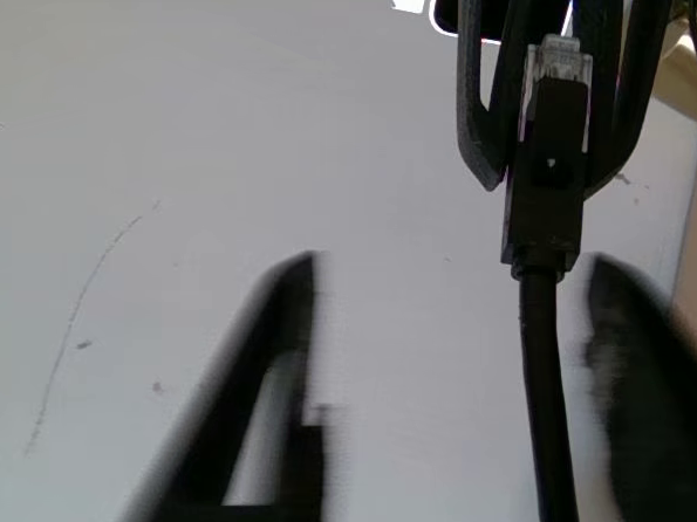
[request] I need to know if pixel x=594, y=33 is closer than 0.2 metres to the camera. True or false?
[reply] True.
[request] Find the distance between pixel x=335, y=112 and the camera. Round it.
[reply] 0.54 metres.
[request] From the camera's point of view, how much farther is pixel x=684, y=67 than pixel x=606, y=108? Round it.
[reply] 0.41 metres.
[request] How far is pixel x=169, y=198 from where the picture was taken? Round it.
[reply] 0.49 metres.
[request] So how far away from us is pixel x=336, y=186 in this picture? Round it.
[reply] 0.53 metres.
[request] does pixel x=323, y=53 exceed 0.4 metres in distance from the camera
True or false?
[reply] True.
